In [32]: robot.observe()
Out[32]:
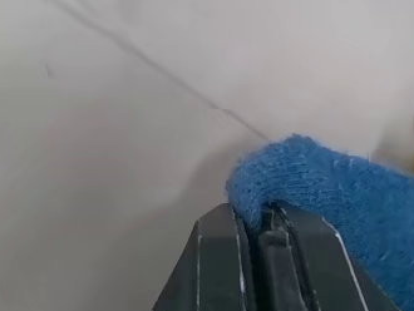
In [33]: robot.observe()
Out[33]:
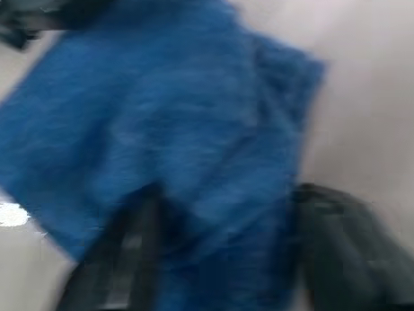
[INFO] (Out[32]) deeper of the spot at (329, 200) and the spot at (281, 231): The spot at (329, 200).
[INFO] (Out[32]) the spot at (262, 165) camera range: 3.6 in.
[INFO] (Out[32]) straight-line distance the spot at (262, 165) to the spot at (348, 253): 1.0 in.
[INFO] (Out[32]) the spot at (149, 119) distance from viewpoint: 5.6 in.
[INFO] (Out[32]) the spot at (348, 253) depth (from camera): 2.8 in.
